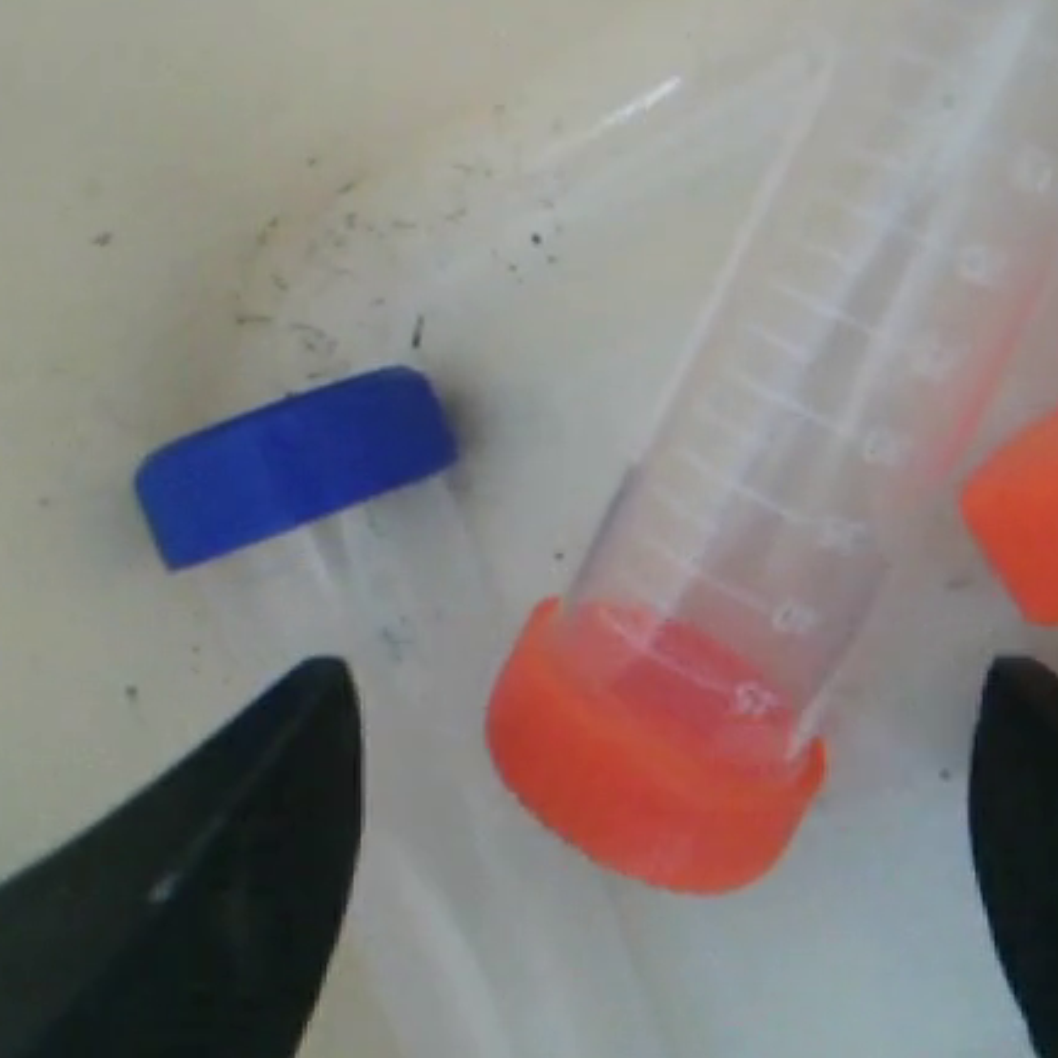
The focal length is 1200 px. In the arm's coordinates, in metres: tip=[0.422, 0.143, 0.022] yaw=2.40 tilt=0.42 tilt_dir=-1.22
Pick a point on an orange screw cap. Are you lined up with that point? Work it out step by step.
Orange screw cap: at (656, 771)
Going straight down, the gripper lands at: (676, 743)
Offset right in the picture ≈ 0.001 m
Offset up in the picture ≈ 0.001 m
Picture right, in the arm's axes = (cos(yaw), sin(yaw)) = (cos(2.40), sin(2.40)) = (-0.737, 0.675)
Picture up, in the arm's axes = (-sin(yaw), cos(yaw)) = (-0.675, -0.737)
Move = offset right * picture right + offset up * picture up = 0.001 * (-0.737, 0.675) + 0.001 * (-0.675, -0.737) = (-0.001, 0.000) m
Target = tip + move = (0.422, 0.143) + (-0.001, 0.000) = (0.421, 0.143) m
Distance to move = sqrt((-0.001)^2 + 0.000^2) = 0.001 m
Lined up (within 0.02 m)? 0.001 < 0.02, so yes
